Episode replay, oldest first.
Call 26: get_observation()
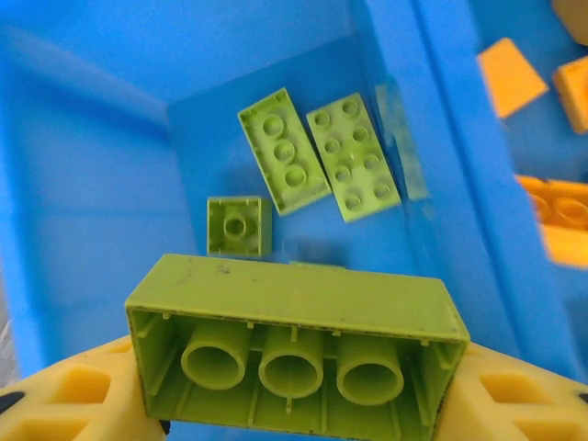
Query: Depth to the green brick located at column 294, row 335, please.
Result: The distance from the camera to the green brick located at column 294, row 335 is 2.7 inches.
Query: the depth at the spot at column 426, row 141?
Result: Along the camera's viewing axis, the spot at column 426, row 141 is 3.5 inches out.
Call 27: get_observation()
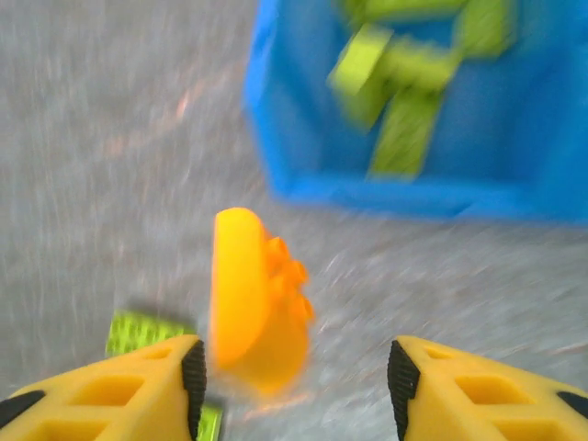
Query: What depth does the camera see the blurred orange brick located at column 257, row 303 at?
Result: The blurred orange brick located at column 257, row 303 appears at a camera distance of 4.5 inches.
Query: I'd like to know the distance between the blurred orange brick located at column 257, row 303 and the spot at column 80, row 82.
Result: The 3D distance between the blurred orange brick located at column 257, row 303 and the spot at column 80, row 82 comes to 14.2 inches.
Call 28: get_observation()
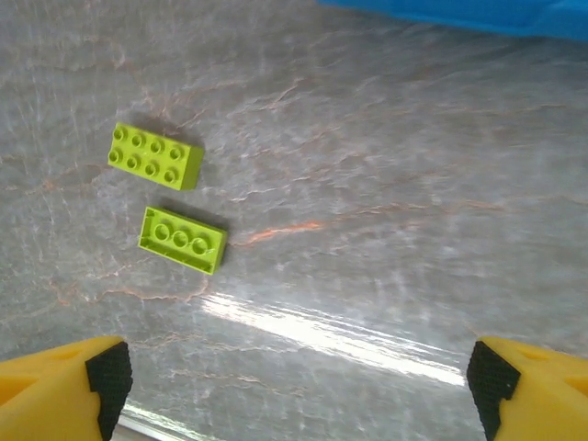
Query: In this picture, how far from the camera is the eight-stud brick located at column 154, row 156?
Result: The distance between the lens and the eight-stud brick located at column 154, row 156 is 9.8 inches.
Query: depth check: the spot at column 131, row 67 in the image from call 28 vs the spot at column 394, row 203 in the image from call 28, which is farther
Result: Of the spot at column 131, row 67 in the image from call 28 and the spot at column 394, row 203 in the image from call 28, the one sitting further away is the spot at column 131, row 67 in the image from call 28.
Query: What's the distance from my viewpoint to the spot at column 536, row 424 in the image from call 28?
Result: The range from the camera to the spot at column 536, row 424 in the image from call 28 is 2.7 inches.
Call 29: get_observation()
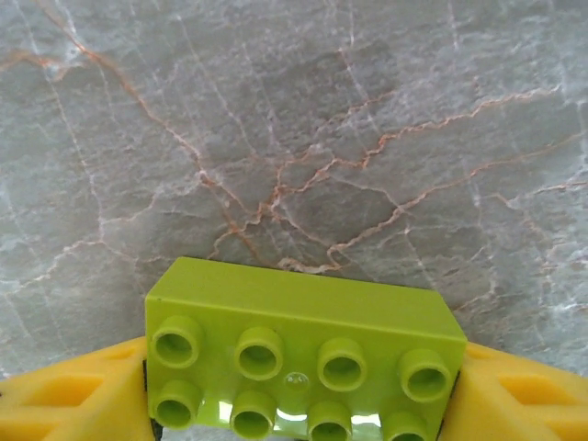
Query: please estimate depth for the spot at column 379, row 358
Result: The spot at column 379, row 358 appears at a camera distance of 2.8 inches.
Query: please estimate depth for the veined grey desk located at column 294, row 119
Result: The veined grey desk located at column 294, row 119 is at a depth of 3.0 inches.
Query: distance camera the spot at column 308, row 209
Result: From the lens, the spot at column 308, row 209 is about 3.2 inches away.
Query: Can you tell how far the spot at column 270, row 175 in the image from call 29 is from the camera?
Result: The spot at column 270, row 175 in the image from call 29 lies at roughly 3.2 inches from the camera.
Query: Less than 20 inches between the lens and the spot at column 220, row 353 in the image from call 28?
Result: Yep
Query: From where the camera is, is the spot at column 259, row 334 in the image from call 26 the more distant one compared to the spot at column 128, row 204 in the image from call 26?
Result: Nope
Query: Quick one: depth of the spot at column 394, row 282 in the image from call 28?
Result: The camera sees the spot at column 394, row 282 in the image from call 28 at a depth of 9.1 inches.
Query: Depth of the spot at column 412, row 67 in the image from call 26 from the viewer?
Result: The spot at column 412, row 67 in the image from call 26 is at a depth of 3.6 inches.
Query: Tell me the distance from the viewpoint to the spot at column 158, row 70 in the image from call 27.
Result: The distance from the camera to the spot at column 158, row 70 in the image from call 27 is 13.2 inches.
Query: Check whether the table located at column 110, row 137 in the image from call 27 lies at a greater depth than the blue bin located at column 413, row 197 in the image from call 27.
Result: Yep
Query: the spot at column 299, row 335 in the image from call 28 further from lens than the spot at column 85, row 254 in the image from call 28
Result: Nope
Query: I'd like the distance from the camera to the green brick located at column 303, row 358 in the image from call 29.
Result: Along the camera's viewing axis, the green brick located at column 303, row 358 in the image from call 29 is 2.8 inches out.
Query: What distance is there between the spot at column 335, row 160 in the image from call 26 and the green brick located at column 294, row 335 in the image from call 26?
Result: The direct distance between the spot at column 335, row 160 in the image from call 26 and the green brick located at column 294, row 335 in the image from call 26 works out to 5.5 inches.
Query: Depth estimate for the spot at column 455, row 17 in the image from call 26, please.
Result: Measured from the camera, the spot at column 455, row 17 in the image from call 26 is 3.4 inches away.
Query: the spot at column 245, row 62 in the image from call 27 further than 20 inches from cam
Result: Nope
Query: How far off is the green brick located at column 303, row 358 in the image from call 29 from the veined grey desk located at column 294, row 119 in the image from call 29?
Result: The direct distance between the veined grey desk located at column 294, row 119 in the image from call 29 and the green brick located at column 303, row 358 in the image from call 29 works out to 1.9 inches.
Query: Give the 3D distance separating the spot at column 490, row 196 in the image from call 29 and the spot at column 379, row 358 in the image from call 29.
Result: The spot at column 490, row 196 in the image from call 29 and the spot at column 379, row 358 in the image from call 29 are 1.7 inches apart.
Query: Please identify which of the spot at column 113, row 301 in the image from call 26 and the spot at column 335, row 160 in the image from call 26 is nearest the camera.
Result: Comparing the spot at column 113, row 301 in the image from call 26 and the spot at column 335, row 160 in the image from call 26, the smaller distance from the camera belongs to the spot at column 113, row 301 in the image from call 26.
